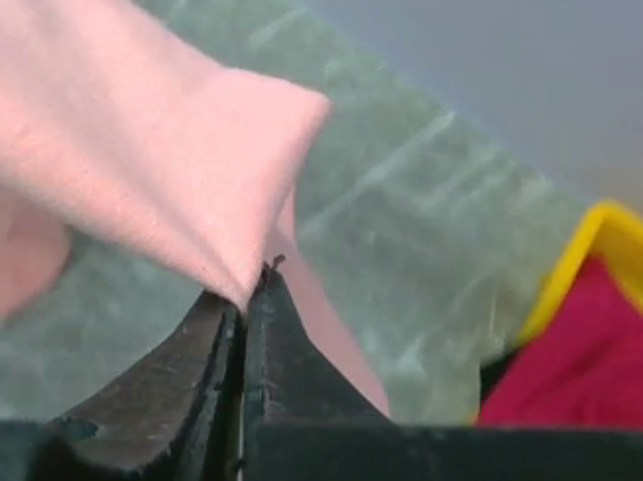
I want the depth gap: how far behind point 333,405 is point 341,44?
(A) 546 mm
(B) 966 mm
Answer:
(A)
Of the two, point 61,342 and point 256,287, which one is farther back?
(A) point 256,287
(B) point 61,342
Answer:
(B)
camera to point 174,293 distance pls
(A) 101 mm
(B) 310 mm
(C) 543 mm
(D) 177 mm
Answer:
(C)
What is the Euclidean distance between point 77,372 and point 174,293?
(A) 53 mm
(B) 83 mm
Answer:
(B)
